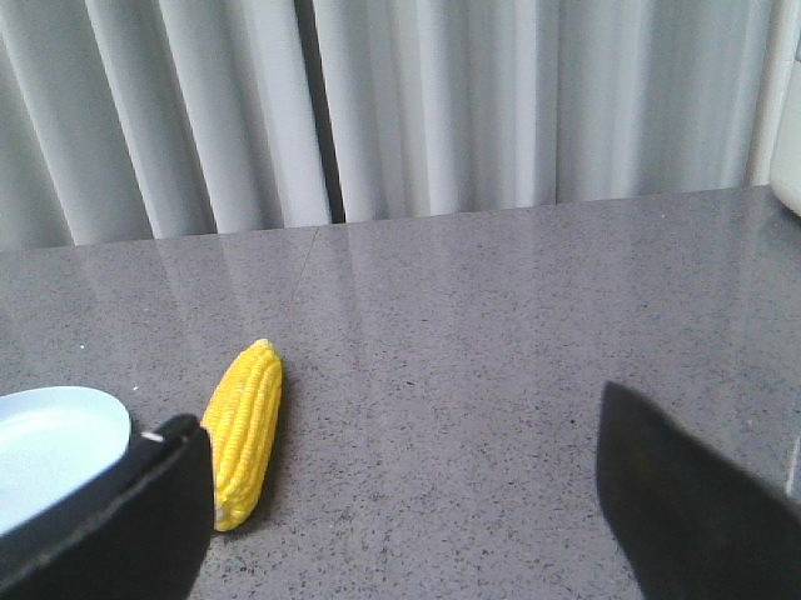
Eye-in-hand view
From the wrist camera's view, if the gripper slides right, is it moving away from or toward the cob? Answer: away from
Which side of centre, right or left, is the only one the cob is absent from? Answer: right
